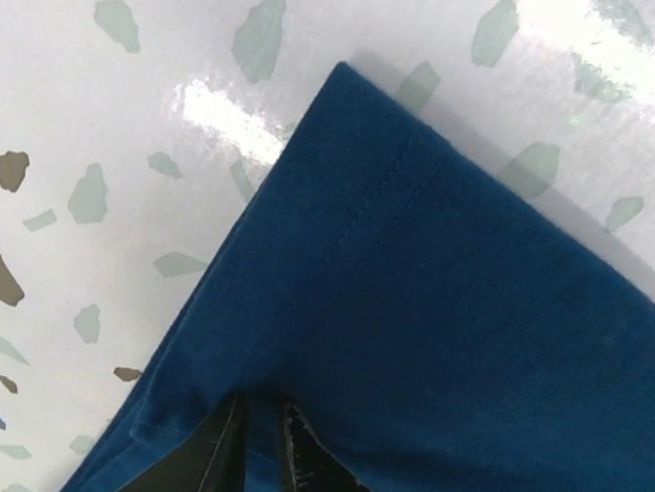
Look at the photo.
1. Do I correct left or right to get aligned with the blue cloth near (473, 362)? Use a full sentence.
With the gripper as reference, the blue cloth near (473, 362) sits to the right.
